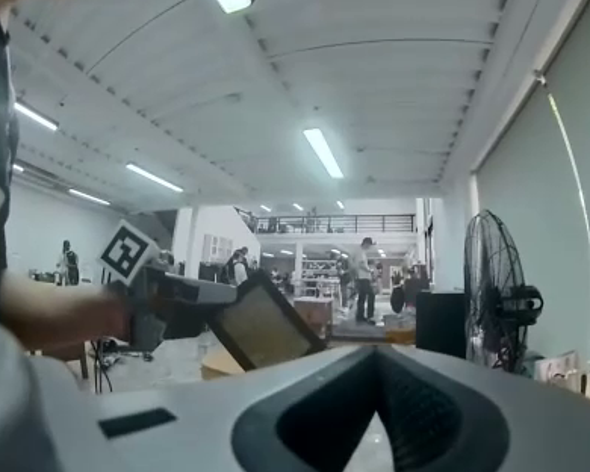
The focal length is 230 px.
Give me the range from the camera to pixel (571, 345). In m, please.
0.60 m.
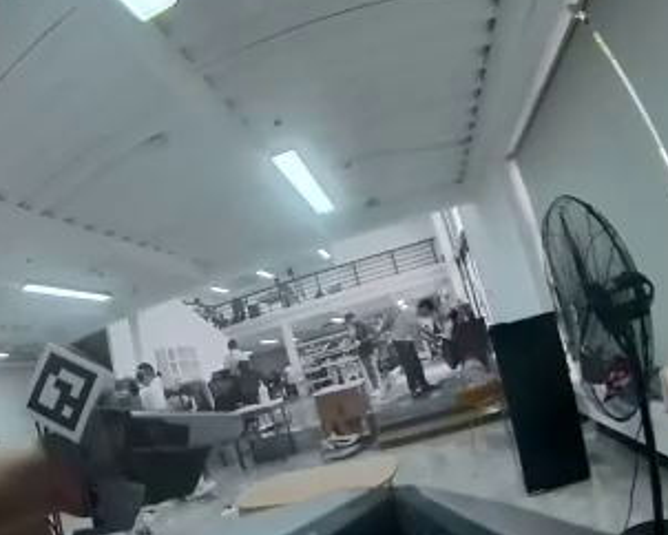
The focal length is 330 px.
Give me the range from the camera to pixel (662, 93). In m, please.
0.98 m.
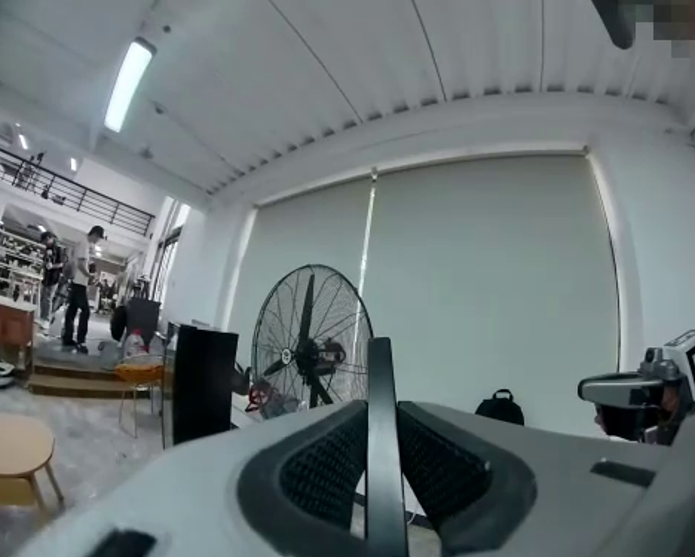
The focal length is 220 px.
Give me the range from the camera to pixel (268, 233). In m, please.
2.61 m.
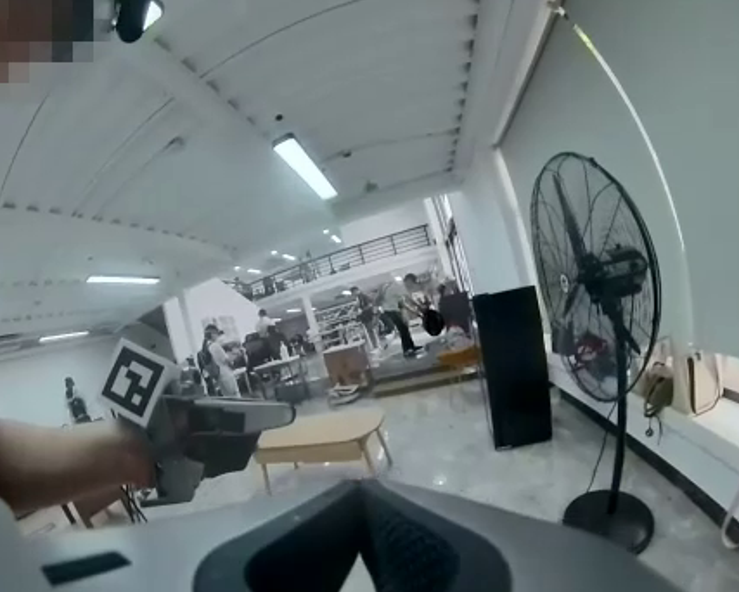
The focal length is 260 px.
Give me the range from the camera to pixel (449, 369). In m, please.
3.43 m.
